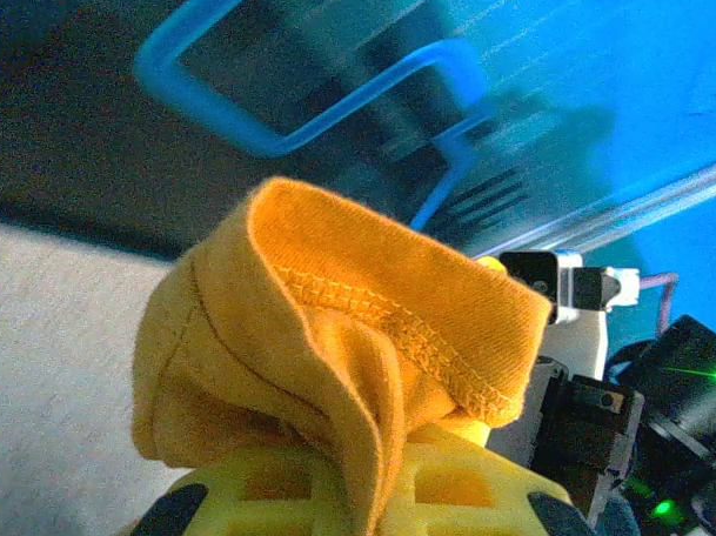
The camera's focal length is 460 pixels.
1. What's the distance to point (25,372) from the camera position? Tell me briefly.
Point (25,372) has a depth from the camera of 10.4 inches.
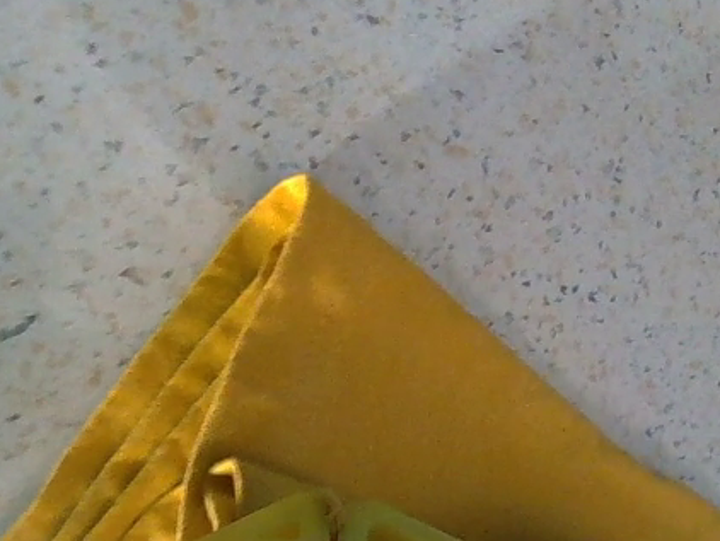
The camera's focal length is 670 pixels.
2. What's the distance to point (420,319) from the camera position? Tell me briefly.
Point (420,319) has a depth from the camera of 6.6 inches.
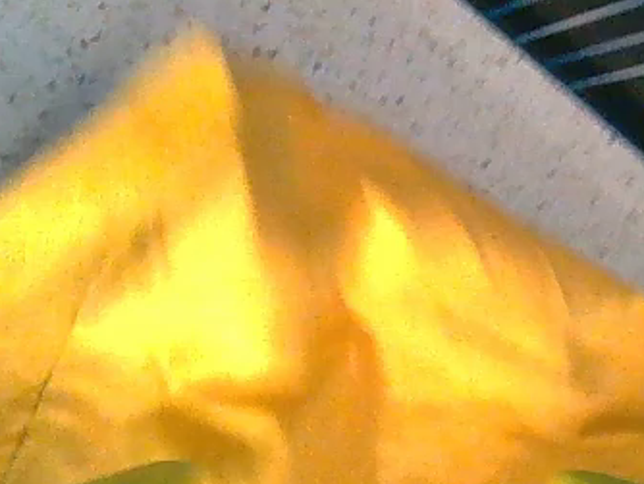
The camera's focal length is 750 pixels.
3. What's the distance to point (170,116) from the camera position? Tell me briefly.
Point (170,116) has a depth from the camera of 8.1 inches.
